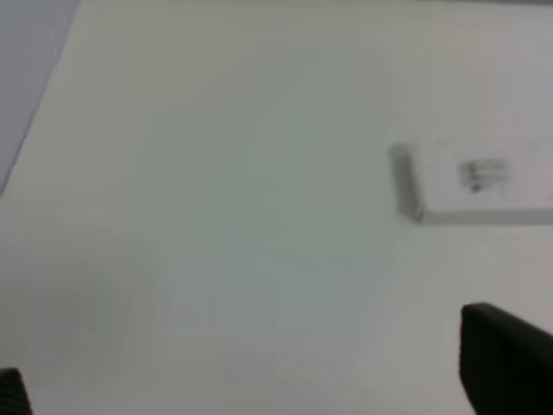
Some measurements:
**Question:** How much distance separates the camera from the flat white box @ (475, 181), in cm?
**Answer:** Around 44.8cm

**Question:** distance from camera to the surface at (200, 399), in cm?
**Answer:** Around 39.5cm

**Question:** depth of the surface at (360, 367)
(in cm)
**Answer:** Around 40.2cm

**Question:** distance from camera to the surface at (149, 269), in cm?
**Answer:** Around 45.1cm

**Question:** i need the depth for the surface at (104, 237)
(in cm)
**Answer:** Around 46.8cm

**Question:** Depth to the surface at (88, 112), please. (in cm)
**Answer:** Around 53.8cm

